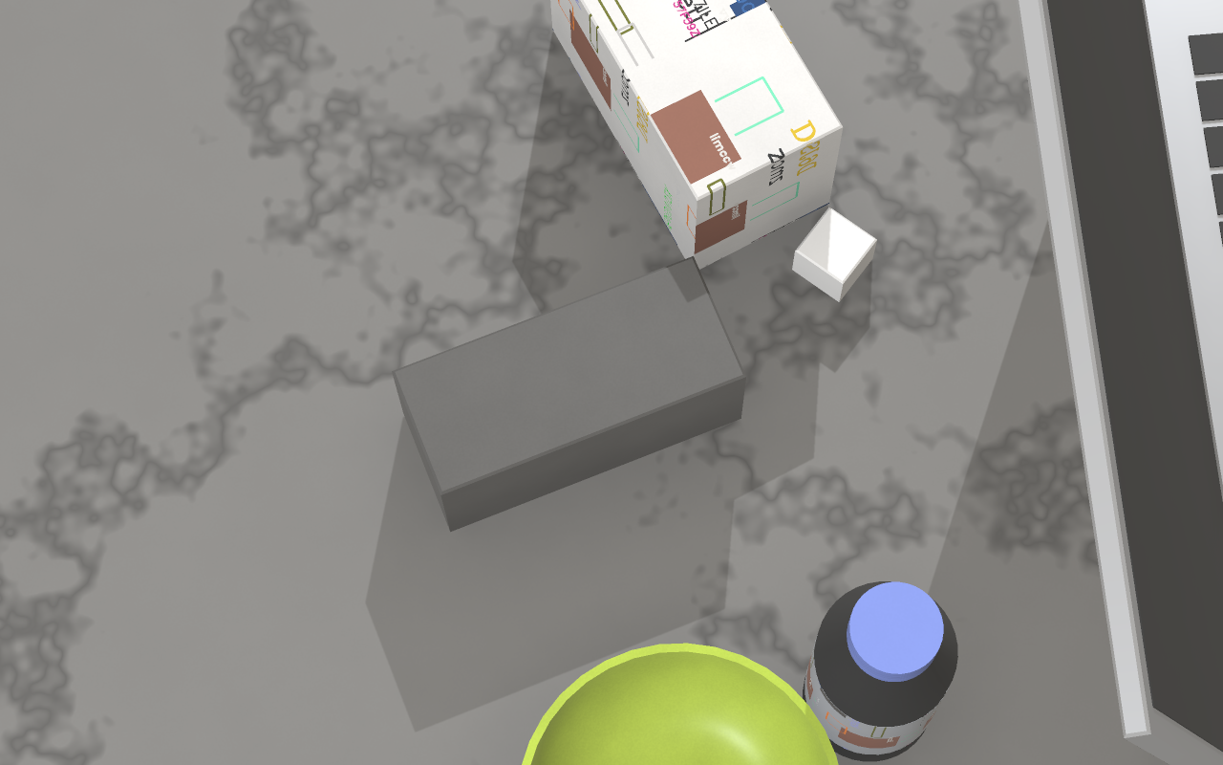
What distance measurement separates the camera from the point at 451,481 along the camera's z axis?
0.961m

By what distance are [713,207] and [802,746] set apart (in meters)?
0.193

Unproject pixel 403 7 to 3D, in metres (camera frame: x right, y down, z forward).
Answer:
(-0.081, -0.146, 1.074)

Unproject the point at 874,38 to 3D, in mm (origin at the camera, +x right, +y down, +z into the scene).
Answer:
(102, -133, 1068)

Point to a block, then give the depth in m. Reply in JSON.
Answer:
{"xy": [834, 254], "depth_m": 1.018}

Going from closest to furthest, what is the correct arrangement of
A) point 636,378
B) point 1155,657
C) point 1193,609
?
point 1155,657 < point 1193,609 < point 636,378

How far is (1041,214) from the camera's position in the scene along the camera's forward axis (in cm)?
104.5

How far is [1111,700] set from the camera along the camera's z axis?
0.989 meters

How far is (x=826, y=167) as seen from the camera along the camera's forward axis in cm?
100.7

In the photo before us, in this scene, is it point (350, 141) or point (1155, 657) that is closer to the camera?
point (1155, 657)

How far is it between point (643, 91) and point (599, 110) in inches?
3.17

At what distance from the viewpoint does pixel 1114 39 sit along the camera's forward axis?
970 millimetres

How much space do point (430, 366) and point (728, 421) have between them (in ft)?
0.385

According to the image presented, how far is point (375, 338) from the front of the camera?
103.3cm

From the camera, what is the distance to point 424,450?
3.166 feet

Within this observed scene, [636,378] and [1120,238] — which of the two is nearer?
[1120,238]

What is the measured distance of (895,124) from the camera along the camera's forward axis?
1.057m

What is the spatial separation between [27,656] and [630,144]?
0.290m
